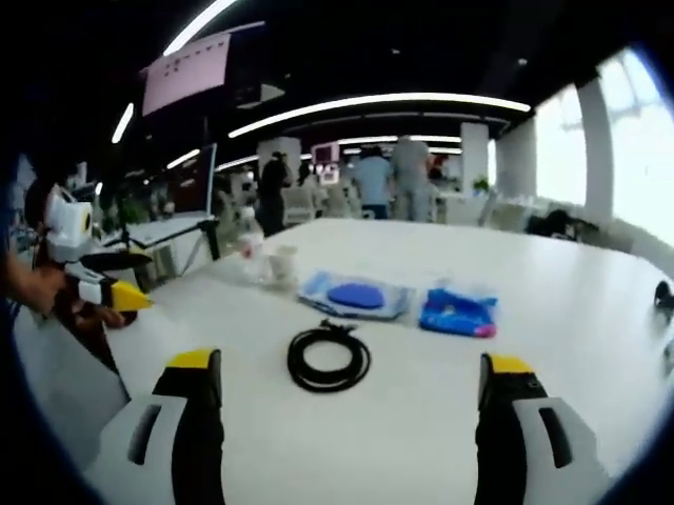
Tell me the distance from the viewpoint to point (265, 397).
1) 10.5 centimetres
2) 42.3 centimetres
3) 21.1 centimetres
3
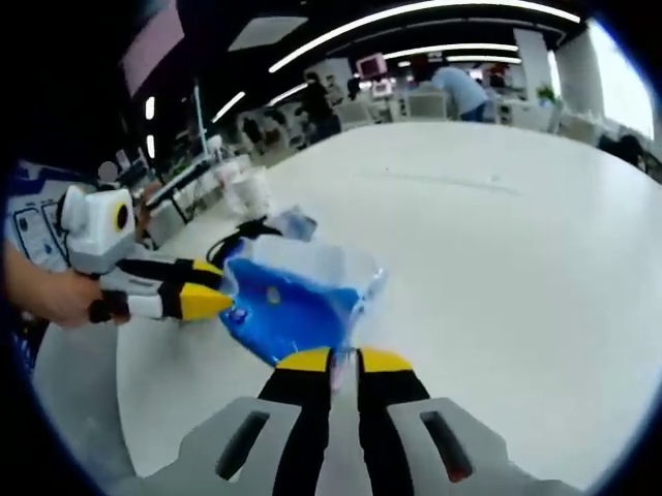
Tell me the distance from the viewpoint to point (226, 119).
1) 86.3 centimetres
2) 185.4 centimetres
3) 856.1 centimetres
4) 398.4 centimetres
4
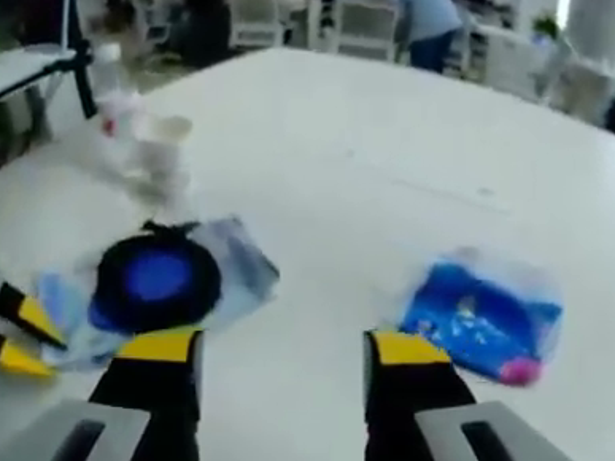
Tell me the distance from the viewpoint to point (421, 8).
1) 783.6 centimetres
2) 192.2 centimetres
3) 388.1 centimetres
2
